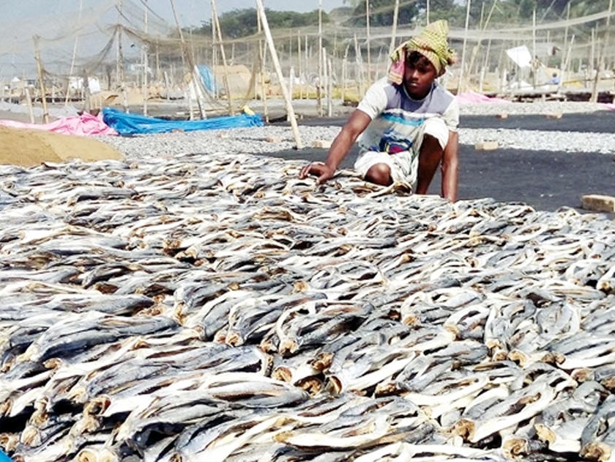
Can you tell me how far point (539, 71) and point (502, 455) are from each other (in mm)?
43405

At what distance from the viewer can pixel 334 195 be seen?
5.27 m

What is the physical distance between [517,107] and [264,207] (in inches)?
974

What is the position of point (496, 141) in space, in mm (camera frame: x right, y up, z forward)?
(3839, 1819, 14745)

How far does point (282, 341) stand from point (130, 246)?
1.58 m

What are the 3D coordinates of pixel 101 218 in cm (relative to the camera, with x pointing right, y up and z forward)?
(-121, 7, 432)

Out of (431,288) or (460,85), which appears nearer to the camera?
(431,288)

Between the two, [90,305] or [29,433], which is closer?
[29,433]

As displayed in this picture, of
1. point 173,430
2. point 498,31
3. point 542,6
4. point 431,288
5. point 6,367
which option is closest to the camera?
point 173,430

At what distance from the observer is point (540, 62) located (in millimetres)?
40784

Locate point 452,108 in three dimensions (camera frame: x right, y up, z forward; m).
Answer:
(1.21, 1.03, 6.09)

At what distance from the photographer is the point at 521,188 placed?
9.57 meters

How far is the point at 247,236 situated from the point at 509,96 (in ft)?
110

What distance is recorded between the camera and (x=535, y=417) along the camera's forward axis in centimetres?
208

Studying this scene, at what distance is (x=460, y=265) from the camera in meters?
3.59

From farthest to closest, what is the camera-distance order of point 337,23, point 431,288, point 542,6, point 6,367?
point 542,6 → point 337,23 → point 431,288 → point 6,367

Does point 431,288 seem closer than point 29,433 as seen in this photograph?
No

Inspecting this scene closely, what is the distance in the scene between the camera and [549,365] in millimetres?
2393

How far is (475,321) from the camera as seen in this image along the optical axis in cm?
272

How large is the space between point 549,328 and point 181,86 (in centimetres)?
3386

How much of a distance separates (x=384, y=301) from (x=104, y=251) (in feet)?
4.54

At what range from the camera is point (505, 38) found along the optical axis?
27.4m

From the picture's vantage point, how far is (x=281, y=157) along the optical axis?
13573 mm
